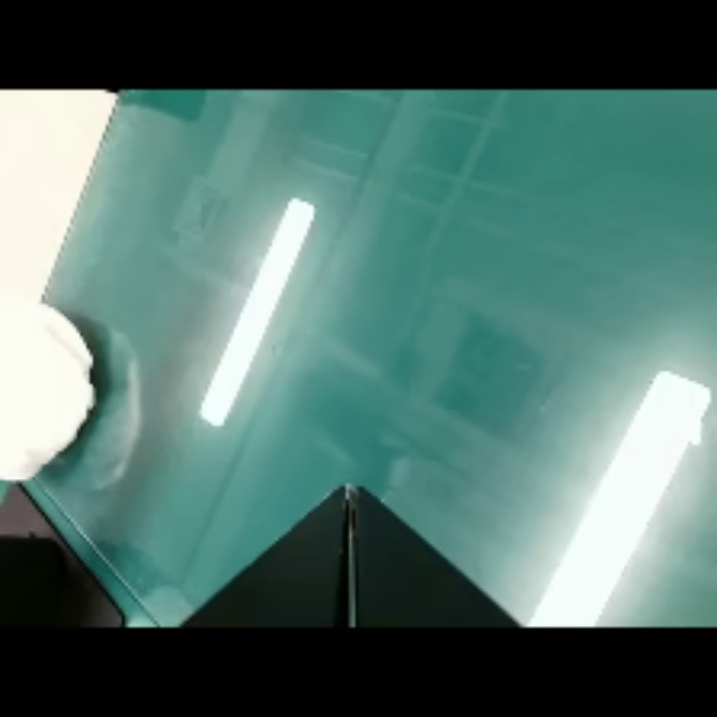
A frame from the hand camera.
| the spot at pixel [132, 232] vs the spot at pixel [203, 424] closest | The spot at pixel [203, 424] |
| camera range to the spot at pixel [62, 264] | 87.3 cm |
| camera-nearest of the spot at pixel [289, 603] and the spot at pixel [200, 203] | The spot at pixel [289, 603] |
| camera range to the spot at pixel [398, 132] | 55.7 cm |
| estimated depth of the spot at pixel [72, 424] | 76.3 cm |
